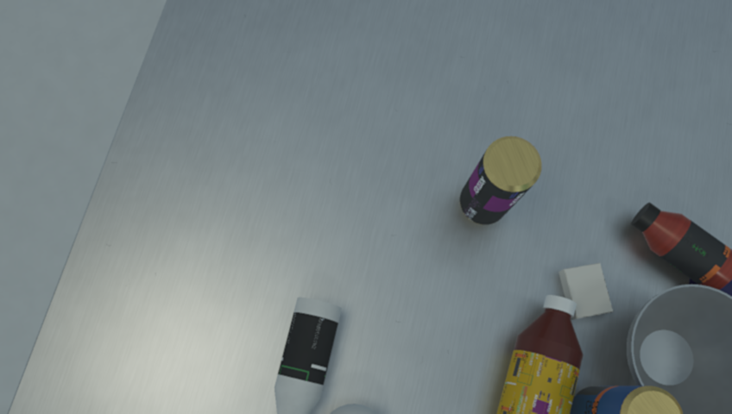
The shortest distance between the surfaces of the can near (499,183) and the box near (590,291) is 0.08 m.
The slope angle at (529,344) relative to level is 50 degrees.
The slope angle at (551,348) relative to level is 12 degrees.
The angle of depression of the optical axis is 75 degrees.
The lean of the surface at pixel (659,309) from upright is 32 degrees.
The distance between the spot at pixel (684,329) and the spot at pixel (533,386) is 0.19 m.
